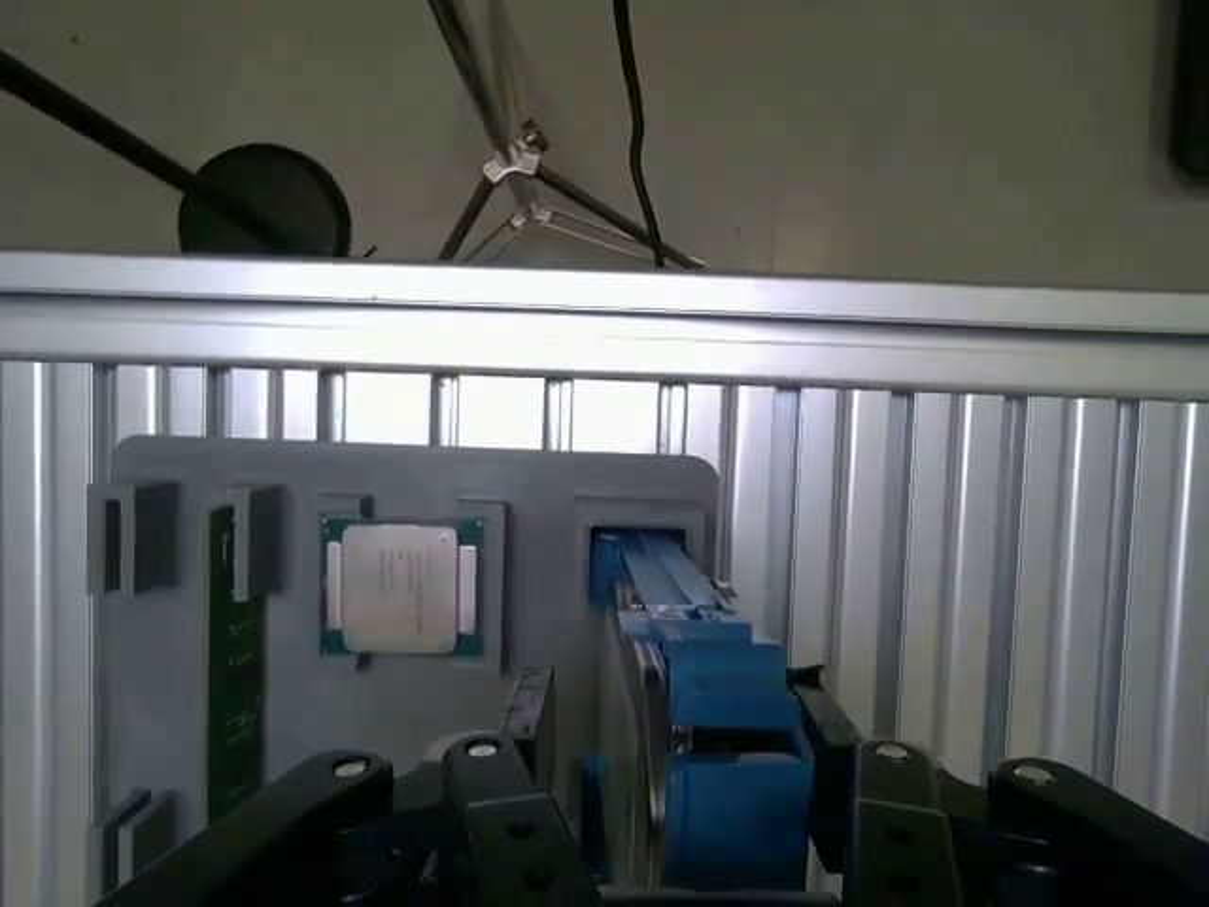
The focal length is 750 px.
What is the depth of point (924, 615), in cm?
26.3
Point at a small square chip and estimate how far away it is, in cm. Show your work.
Position in the image: (401, 588)
Endpoints: (324, 585), (477, 588)
Span in the image = sqrt((477 - 324)**2 + (588 - 585)**2) = 153 px
Actual span ~ 5.0 cm
Distance = focal length * actual span / span in the image = 750 * 5.0 / 153 = 24.5 cm
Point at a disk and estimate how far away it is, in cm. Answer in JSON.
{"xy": [699, 664], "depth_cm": 11.9}
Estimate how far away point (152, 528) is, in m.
0.24
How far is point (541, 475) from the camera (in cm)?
25.1
